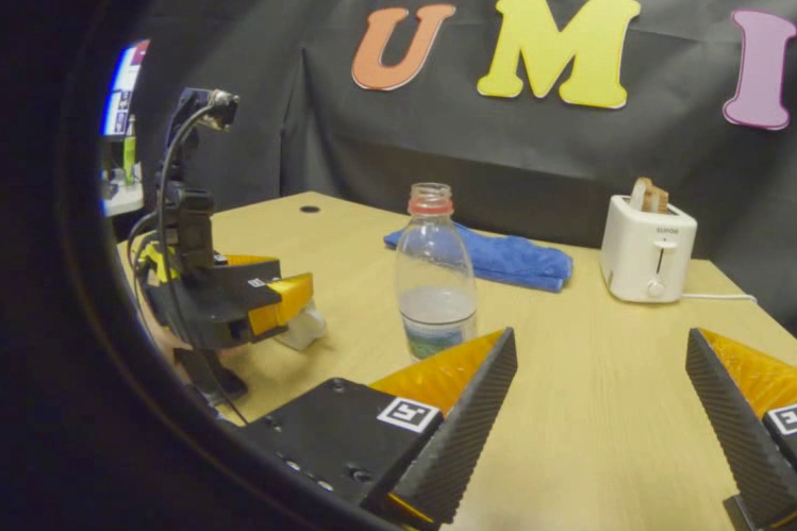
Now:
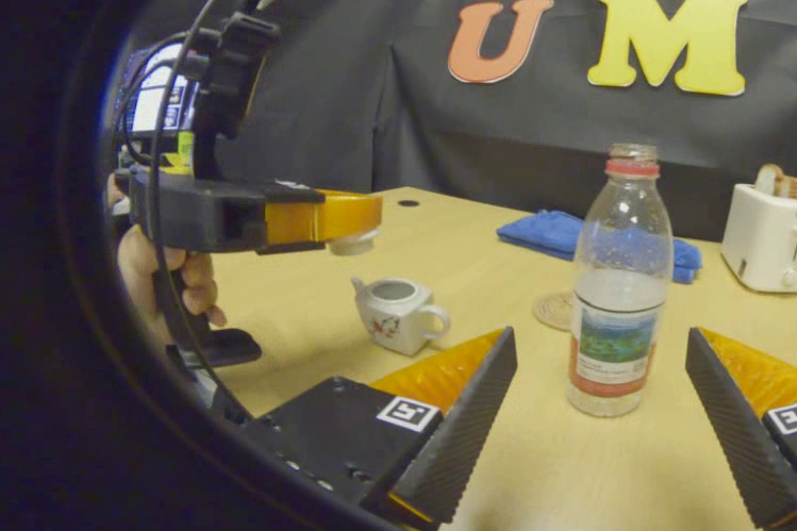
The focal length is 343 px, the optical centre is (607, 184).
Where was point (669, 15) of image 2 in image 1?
[561, 26]
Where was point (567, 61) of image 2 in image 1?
[461, 70]
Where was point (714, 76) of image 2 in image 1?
[597, 88]
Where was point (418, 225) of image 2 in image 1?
[316, 231]
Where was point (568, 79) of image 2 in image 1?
[460, 88]
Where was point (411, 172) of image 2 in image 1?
[315, 176]
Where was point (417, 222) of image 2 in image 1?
[316, 229]
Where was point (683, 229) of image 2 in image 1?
[567, 236]
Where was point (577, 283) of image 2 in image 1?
[398, 298]
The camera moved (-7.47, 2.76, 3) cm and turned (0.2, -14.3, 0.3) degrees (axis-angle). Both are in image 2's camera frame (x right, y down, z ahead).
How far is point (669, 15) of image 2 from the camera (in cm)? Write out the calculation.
Match in image 1: (561, 26)
Lens distortion: too large to triangulate
Estimated depth: about 70.3 cm
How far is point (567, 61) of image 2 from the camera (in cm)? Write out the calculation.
Match in image 1: (461, 70)
Lens distortion: too large to triangulate
Estimated depth: about 80.4 cm
